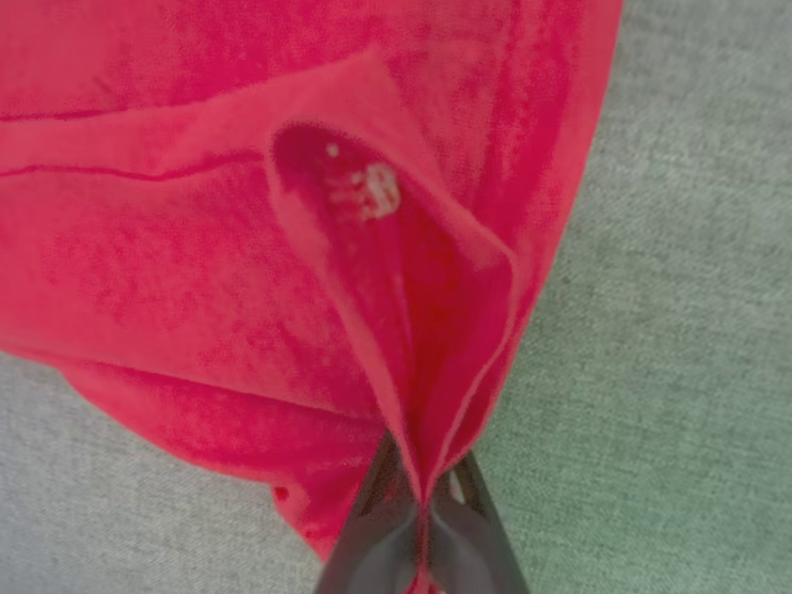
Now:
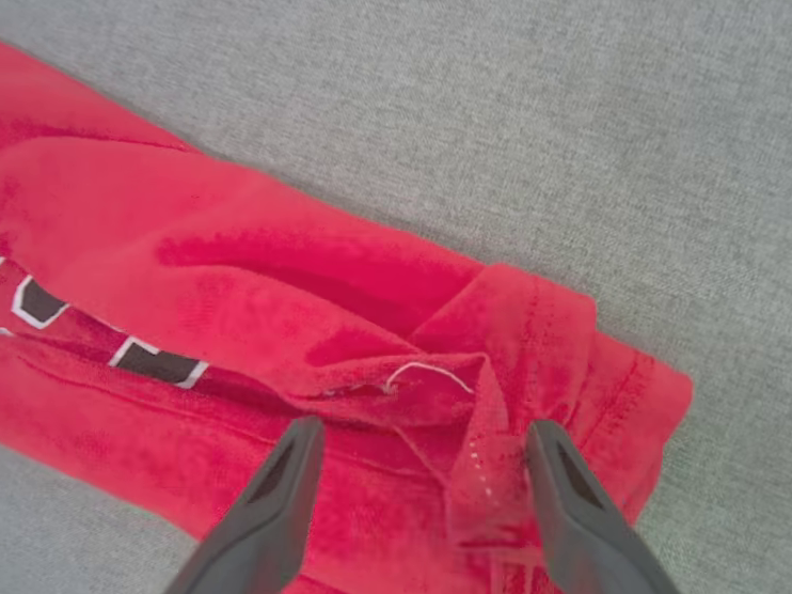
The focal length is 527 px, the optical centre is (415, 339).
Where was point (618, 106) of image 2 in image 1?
out of view
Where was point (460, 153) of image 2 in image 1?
out of view
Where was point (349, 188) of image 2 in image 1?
out of view
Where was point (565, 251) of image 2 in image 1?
out of view
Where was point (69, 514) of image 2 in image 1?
out of view
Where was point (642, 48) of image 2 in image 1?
out of view
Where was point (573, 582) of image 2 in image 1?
on the gripper
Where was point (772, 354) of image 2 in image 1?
out of view
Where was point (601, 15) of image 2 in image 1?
out of view
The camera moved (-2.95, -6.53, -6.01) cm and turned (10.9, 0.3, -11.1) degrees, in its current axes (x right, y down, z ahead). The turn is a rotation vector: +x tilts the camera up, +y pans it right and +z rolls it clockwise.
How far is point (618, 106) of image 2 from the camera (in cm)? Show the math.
In image 1: out of view, so can't triangulate
Estimated depth ≈ 16.0 cm
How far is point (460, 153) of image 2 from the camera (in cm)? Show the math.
In image 1: out of view, so can't triangulate
Estimated depth ≈ 16.6 cm
